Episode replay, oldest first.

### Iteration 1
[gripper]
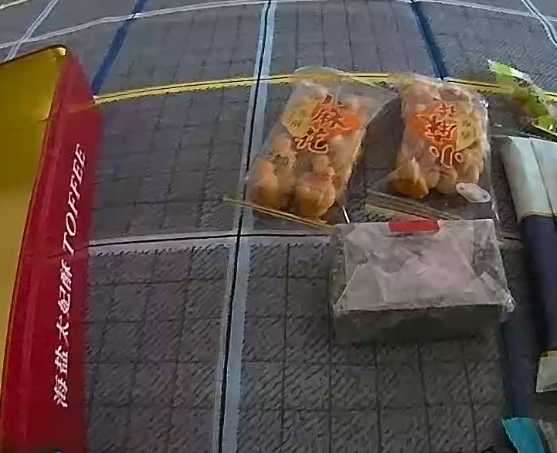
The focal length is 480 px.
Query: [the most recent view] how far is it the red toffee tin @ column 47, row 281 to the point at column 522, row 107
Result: About 9.4 inches.
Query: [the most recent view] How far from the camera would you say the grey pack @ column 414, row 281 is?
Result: About 5.8 inches.

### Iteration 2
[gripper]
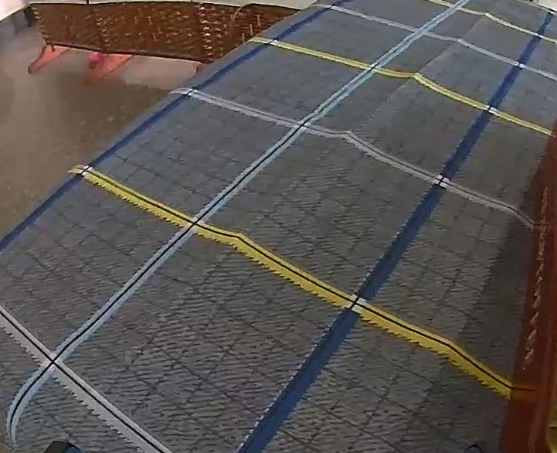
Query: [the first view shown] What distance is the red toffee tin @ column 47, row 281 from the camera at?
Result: About 5.8 inches.
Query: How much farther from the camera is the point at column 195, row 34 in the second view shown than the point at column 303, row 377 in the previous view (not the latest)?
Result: 52.2 inches.
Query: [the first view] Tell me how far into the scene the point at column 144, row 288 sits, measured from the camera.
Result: About 7.2 inches.
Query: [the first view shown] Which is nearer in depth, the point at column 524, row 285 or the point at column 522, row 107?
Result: The point at column 524, row 285.
